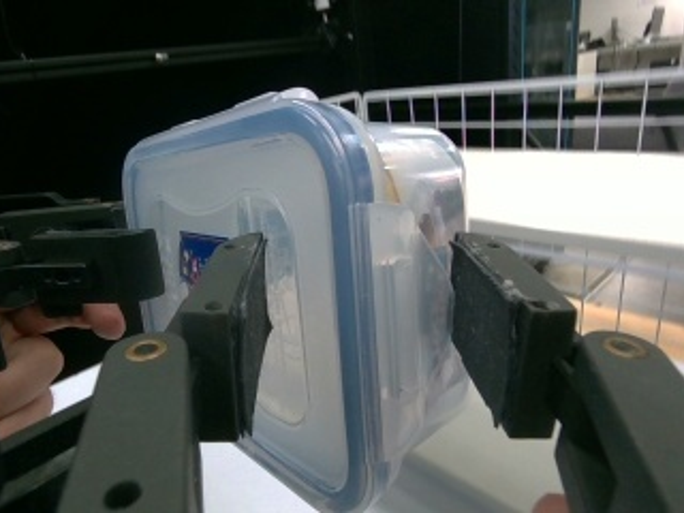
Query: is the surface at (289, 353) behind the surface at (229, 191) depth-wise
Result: No
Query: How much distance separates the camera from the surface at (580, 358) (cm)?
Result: Approximately 7.1 centimetres
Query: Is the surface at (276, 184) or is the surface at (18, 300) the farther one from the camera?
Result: The surface at (18, 300)
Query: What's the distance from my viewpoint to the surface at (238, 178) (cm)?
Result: Approximately 12.7 centimetres
